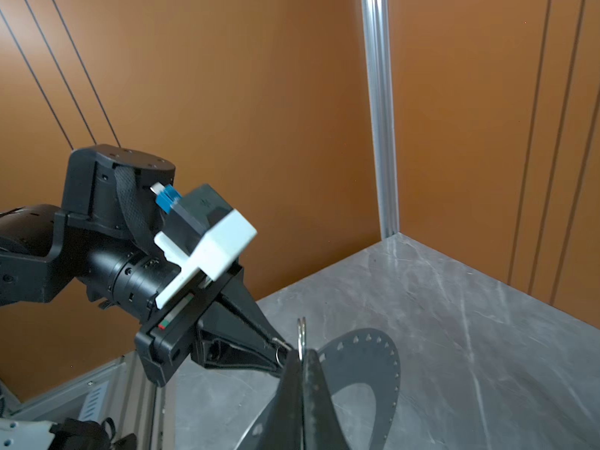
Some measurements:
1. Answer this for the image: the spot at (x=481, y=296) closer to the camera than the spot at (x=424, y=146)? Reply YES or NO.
YES
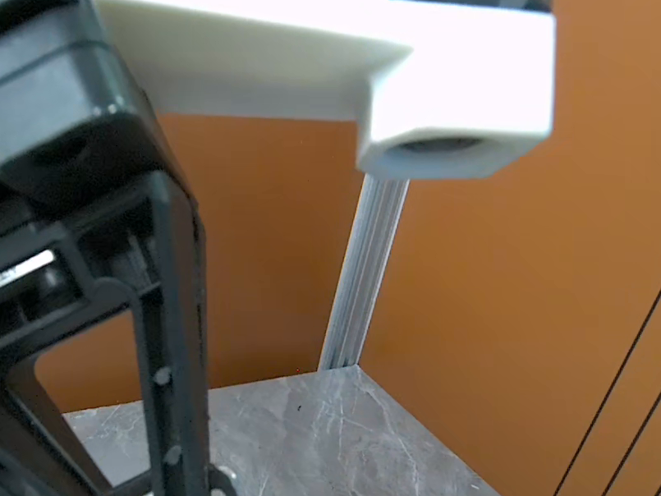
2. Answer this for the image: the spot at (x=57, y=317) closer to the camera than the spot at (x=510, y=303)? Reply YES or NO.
YES
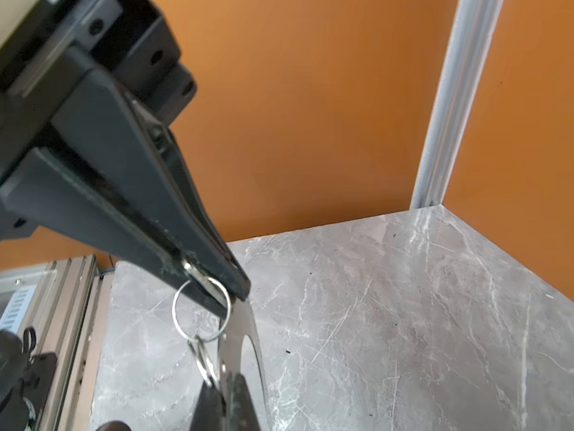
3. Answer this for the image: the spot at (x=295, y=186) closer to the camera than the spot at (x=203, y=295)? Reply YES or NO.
NO
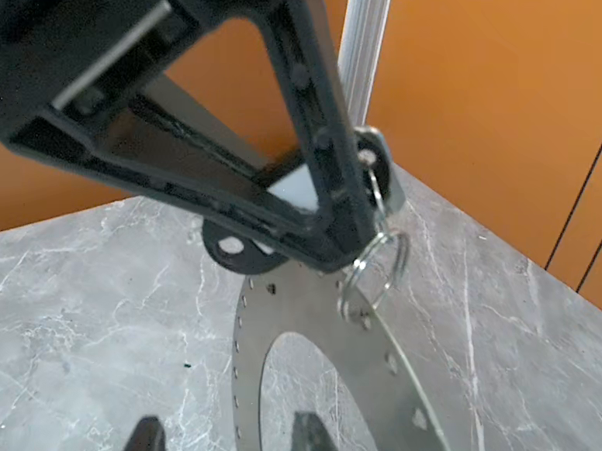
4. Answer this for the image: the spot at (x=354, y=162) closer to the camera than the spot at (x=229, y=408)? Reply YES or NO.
YES
